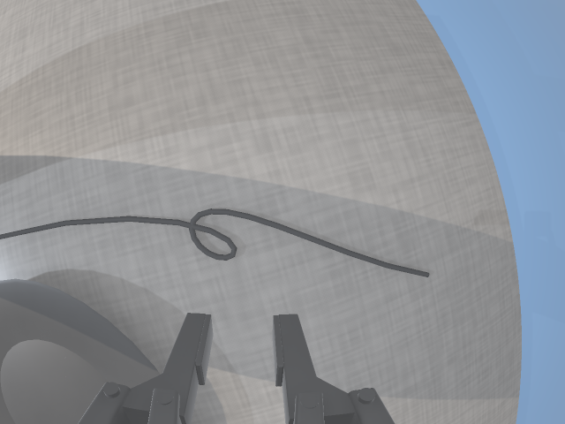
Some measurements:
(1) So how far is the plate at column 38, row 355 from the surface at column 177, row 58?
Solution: 0.277 m.
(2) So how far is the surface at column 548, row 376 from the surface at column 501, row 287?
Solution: 1.831 m.
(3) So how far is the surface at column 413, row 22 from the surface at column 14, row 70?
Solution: 0.421 m.
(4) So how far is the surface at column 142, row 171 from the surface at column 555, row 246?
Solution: 1.846 m.
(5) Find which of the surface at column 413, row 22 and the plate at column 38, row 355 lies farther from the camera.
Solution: The surface at column 413, row 22.
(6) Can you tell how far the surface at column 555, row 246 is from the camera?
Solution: 1.123 m.
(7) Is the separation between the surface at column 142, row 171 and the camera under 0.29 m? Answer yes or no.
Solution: Yes.
